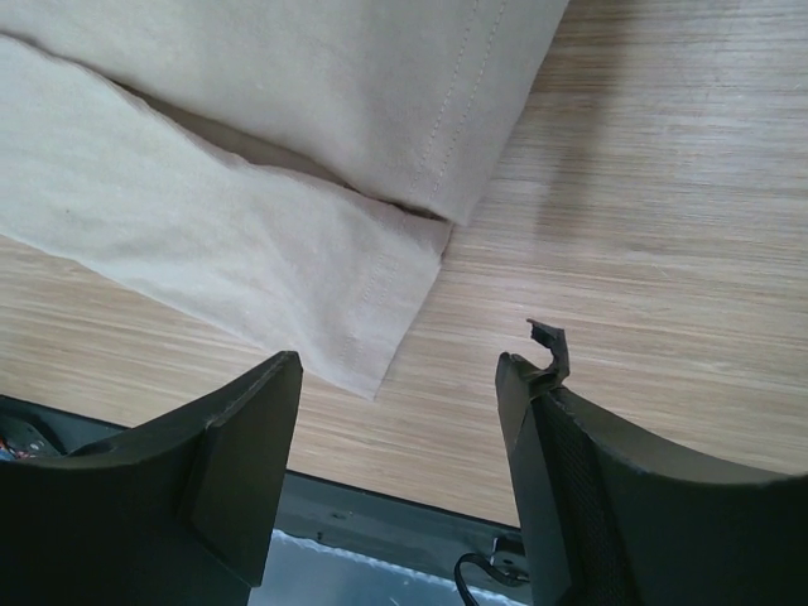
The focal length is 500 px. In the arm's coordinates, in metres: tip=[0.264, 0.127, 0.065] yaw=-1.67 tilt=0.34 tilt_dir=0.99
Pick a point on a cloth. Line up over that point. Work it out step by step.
Cloth: at (399, 94)
Where the gripper would land: (440, 263)
Gap right in the picture ≈ -0.016 m
Gap up in the picture ≈ 0.061 m
Picture right, in the arm's axes = (cos(yaw), sin(yaw)) = (cos(-1.67), sin(-1.67)) = (-0.099, -0.995)
Picture up, in the arm's axes = (-sin(yaw), cos(yaw)) = (0.995, -0.099)
Move = gap right × picture right + gap up × picture up = -0.016 × (-0.099, -0.995) + 0.061 × (0.995, -0.099) = (0.062, 0.010) m
Goal = tip + move = (0.264, 0.127) + (0.062, 0.010) = (0.326, 0.137) m
Distance to move = √(0.062² + 0.010²) = 0.063 m
Already lined up (within 0.02 m)? 0.063 ≥ 0.02, so no
